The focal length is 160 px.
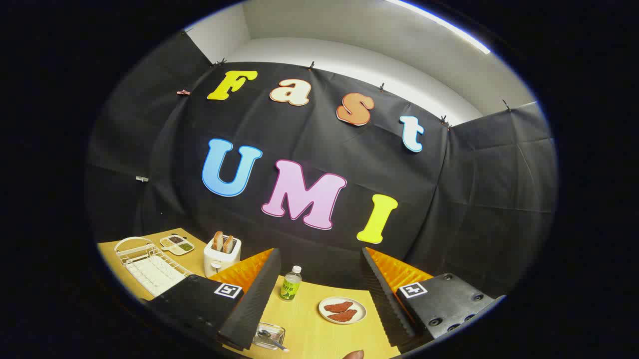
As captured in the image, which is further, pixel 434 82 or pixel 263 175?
pixel 434 82

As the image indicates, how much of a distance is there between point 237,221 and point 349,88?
41.42 inches

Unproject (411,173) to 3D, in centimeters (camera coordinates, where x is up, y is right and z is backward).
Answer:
(8.0, 50.1, -83.8)

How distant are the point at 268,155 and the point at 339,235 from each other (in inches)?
22.26

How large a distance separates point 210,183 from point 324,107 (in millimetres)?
750

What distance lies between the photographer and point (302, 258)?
751mm

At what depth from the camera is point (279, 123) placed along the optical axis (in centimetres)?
74.8

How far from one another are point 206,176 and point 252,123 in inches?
15.62

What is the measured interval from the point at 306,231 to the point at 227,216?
407mm

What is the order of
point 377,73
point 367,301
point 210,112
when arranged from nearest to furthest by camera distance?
point 367,301 < point 210,112 < point 377,73

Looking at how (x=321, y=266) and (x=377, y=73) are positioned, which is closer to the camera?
(x=321, y=266)

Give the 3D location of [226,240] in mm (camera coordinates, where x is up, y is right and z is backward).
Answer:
(-244, -377, -523)

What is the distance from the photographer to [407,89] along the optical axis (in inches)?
35.30

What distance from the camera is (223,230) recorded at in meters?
0.704

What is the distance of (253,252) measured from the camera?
72.1cm

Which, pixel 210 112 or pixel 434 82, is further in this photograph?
pixel 434 82

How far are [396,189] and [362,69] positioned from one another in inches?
38.91

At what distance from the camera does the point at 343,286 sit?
779 mm

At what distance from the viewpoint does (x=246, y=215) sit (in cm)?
72.1

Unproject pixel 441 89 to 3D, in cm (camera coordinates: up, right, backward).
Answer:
(103.2, 110.2, -94.9)

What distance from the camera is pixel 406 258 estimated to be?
2.786 ft

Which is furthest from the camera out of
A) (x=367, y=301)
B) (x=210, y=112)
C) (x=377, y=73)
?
(x=377, y=73)

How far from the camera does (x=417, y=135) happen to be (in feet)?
2.789
